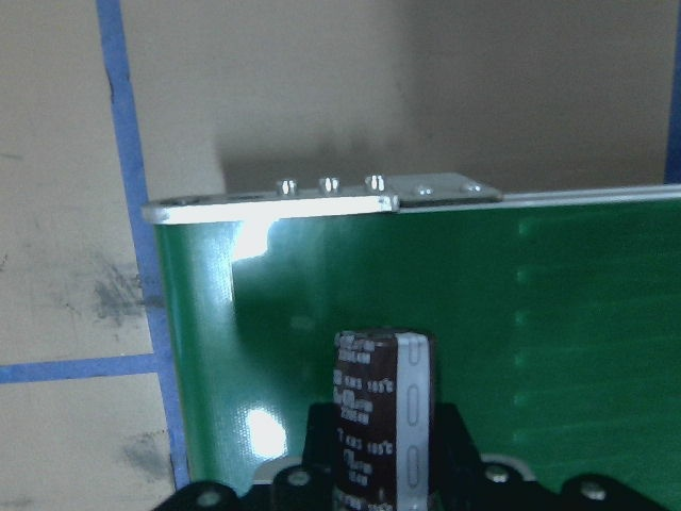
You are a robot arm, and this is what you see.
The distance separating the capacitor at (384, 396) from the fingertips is 3.9 cm.
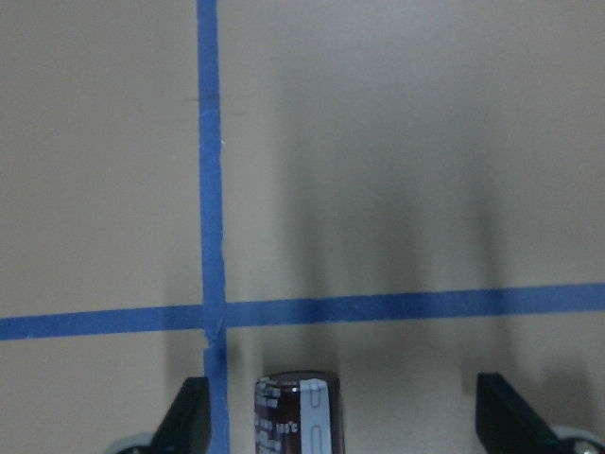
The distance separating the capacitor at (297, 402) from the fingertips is 2.7 cm.
